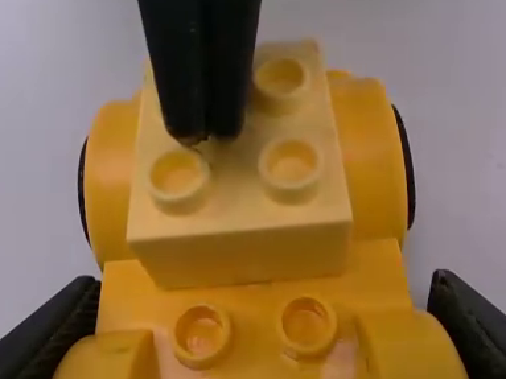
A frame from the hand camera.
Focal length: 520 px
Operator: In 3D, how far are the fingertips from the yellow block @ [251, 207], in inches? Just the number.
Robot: 1.2
